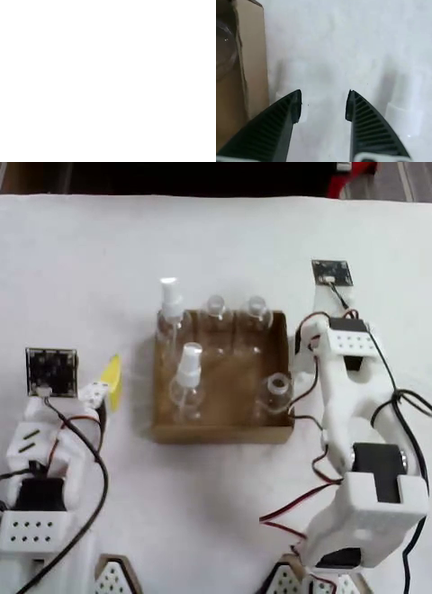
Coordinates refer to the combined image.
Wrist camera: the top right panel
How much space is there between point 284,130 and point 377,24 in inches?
3.94

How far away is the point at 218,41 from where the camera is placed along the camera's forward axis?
0.491ft

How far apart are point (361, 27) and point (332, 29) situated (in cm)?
2.1

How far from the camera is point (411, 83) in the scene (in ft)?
0.519

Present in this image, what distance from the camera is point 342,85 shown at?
0.160 meters

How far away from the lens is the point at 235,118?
0.166 meters

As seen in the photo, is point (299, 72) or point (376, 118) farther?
point (299, 72)

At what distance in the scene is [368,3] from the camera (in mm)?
147

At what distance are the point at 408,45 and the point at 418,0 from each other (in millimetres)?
32

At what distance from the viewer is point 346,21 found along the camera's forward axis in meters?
0.149

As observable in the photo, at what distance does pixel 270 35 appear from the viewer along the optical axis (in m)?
0.152

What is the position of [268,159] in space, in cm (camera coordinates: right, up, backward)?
(-2.3, -3.3, -8.4)

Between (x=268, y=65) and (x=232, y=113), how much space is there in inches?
1.98

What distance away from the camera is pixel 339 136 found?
0.170 meters

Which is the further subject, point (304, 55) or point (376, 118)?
point (304, 55)

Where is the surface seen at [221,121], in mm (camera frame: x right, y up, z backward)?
(-85, -34, -166)
